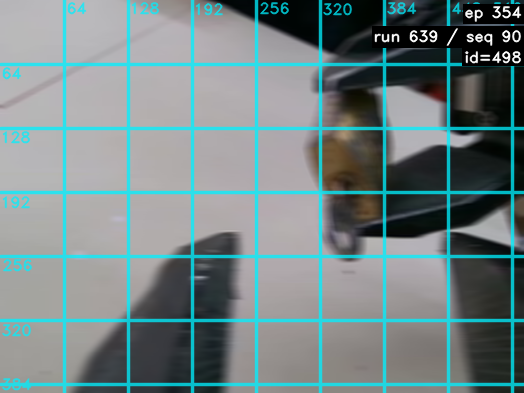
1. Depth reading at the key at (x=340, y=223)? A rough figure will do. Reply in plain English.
It's 10 cm away.
